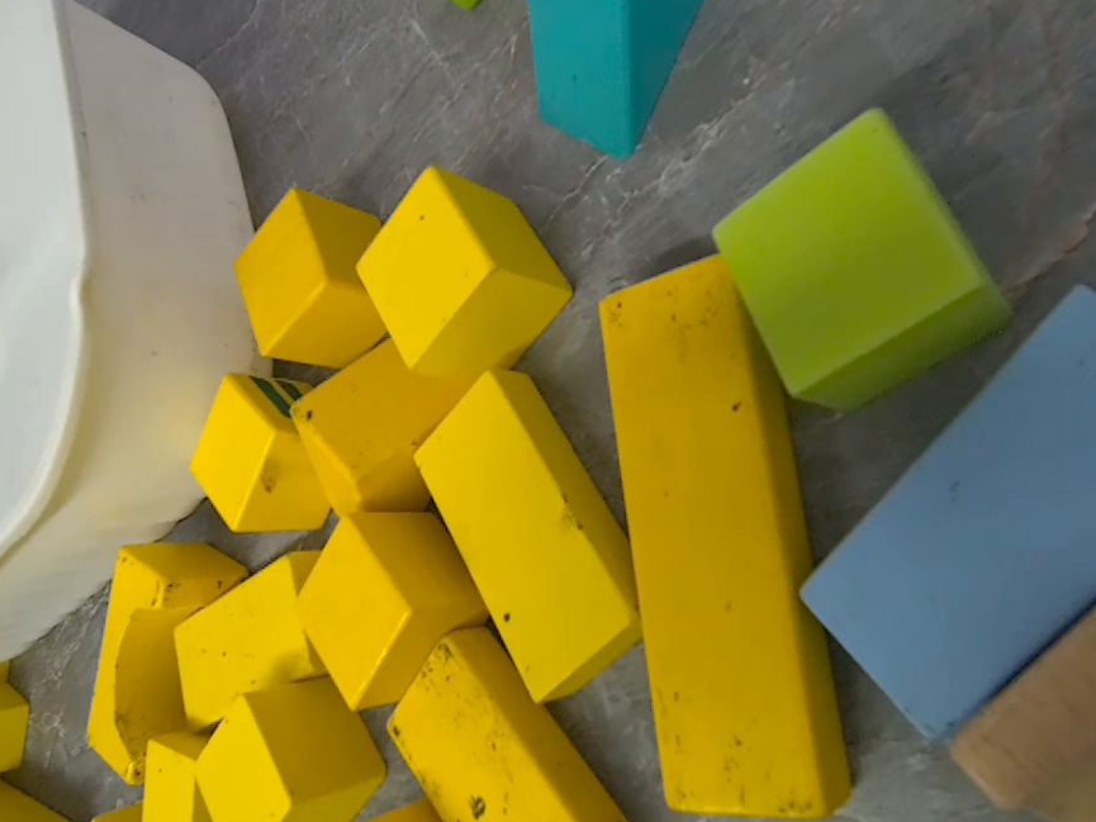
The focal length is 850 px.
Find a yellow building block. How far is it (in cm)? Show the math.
Location: (531, 535)
Edges: (467, 391), (605, 667)
Size in the image = √((605 - 467)² + (667 - 391)²) = 309 px
Physical size ≈ 6.3 cm
Distance from the camera = focal length · physical size / size in the image = 850 · 6.3 / 309 = 17.3 cm
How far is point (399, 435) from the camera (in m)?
0.202
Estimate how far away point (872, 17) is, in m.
0.156
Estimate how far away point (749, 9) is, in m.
0.172
